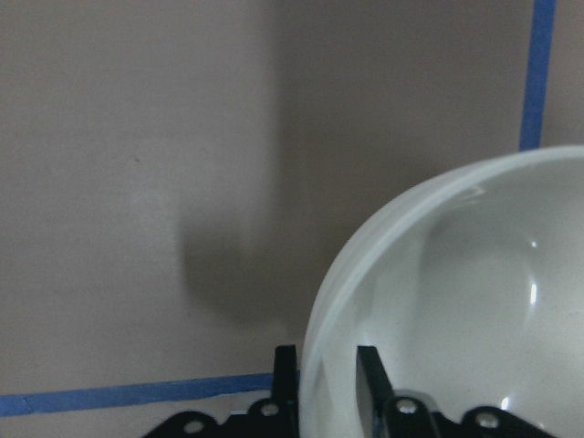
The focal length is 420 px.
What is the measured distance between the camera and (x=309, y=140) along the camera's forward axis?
170mm

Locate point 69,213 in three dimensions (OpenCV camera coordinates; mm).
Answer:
(-87, -3, 163)

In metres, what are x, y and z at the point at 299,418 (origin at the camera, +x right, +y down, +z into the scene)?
(0.001, 0.052, 0.111)

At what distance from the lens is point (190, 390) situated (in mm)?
187

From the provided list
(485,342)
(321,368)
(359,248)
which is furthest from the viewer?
(485,342)

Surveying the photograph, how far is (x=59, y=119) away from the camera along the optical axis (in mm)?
156

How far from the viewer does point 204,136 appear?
16.4cm

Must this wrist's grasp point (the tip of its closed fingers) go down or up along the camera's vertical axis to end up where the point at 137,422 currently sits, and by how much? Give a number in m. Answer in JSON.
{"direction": "down", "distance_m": 0.032}

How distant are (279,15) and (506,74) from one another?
9.7cm

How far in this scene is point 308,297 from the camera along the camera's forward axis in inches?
7.30

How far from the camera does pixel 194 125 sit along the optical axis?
0.534 feet

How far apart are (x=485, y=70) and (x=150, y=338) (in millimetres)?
179

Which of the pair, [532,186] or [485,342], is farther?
[485,342]

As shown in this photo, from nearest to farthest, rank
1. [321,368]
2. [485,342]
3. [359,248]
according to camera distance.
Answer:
[321,368]
[359,248]
[485,342]

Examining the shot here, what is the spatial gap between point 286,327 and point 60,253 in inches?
3.82

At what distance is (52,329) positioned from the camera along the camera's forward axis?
173mm

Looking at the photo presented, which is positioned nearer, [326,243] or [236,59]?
[236,59]

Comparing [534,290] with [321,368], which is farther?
[534,290]

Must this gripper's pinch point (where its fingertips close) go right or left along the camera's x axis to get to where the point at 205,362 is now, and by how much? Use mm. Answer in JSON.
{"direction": "left", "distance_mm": 51}

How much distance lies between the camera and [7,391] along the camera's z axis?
176mm

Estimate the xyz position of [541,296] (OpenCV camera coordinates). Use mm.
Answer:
(107, 33, 183)

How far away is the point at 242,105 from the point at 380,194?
68mm

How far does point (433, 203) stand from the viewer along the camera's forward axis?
0.17 m

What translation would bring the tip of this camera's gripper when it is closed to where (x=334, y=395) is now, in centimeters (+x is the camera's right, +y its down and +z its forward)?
(0.3, 1.1, 0.6)

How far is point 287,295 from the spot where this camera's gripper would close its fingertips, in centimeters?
3.8

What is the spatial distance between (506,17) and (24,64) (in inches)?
7.27
